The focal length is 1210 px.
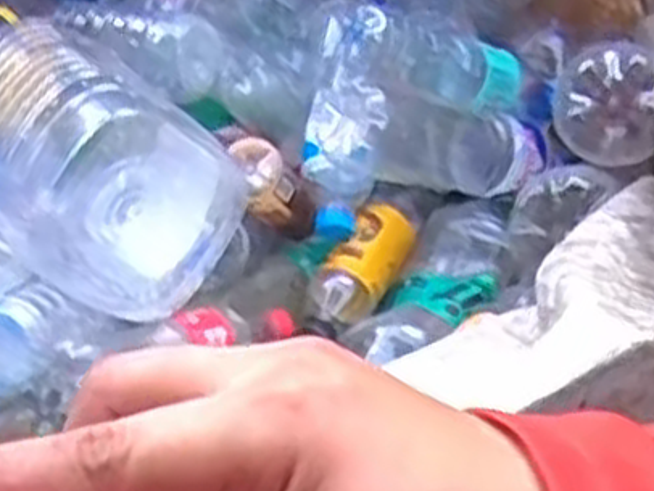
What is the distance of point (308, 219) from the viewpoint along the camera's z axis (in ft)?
3.37

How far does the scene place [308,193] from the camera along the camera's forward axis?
1020 mm

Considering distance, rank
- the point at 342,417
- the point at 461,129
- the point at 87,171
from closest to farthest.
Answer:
the point at 342,417 → the point at 87,171 → the point at 461,129

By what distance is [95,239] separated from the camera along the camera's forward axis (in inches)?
31.24

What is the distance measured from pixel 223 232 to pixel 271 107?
234mm

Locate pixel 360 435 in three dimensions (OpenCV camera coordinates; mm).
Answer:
(7, 38, 240)

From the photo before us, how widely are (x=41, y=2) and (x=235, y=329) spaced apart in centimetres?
34.1

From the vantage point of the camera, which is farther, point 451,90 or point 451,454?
point 451,90

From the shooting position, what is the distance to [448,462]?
0.25m

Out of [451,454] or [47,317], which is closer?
[451,454]

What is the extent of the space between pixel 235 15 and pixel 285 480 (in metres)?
0.88

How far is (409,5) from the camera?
109.1cm

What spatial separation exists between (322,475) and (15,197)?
598 mm

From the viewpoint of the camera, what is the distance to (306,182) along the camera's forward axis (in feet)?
3.33

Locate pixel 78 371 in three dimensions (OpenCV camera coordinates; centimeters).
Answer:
(-16.9, 8.6, 83.2)

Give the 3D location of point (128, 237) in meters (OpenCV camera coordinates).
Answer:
(-0.130, -0.005, 0.799)

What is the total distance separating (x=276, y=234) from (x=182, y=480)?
0.81m

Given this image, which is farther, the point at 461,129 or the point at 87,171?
the point at 461,129

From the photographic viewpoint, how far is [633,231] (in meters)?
0.82

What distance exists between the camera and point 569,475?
256 millimetres

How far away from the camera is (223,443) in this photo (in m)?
0.23

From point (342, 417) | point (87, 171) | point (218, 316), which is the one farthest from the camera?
point (218, 316)

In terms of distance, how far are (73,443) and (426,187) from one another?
0.82 meters
